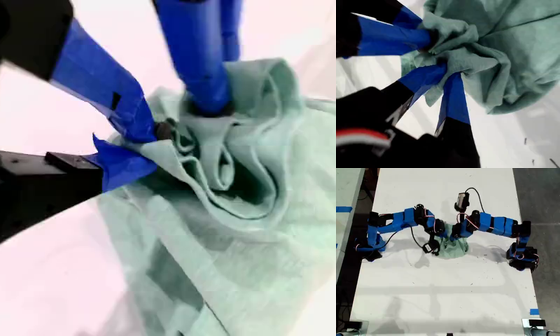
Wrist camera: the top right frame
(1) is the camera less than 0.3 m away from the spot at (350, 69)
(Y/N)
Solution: N.
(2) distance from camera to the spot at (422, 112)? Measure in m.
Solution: It's roughly 0.392 m from the lens.
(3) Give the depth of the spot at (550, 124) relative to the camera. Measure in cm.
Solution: Its depth is about 22.0 cm.
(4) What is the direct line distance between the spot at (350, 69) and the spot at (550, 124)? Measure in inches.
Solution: 21.8 in
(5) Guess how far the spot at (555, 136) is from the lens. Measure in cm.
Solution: Looks like 22.1 cm.
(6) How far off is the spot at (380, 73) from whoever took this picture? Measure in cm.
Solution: I'd say 45.6 cm.
